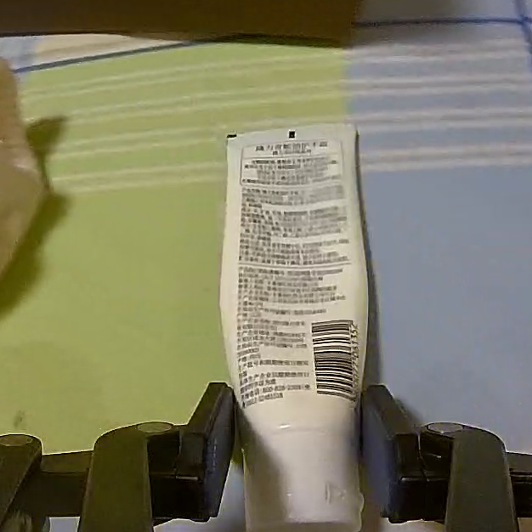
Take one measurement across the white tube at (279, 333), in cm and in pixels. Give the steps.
Actual span ≈ 3.5 cm
Opposite edges: (223, 333), (368, 333)
Span in pixels = 368 − 223 = 145 px
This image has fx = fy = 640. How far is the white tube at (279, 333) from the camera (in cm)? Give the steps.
Depth = focal length × actual span / span in pixels = 640 × 3.5 / 145 = 15.4 cm
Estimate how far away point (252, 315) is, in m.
0.15
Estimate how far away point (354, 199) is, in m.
0.19
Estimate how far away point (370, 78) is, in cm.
23.5
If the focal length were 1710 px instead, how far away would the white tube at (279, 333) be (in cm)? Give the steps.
Depth = focal length × actual span / span in pixels = 1710 × 3.5 / 145 = 41.3 cm
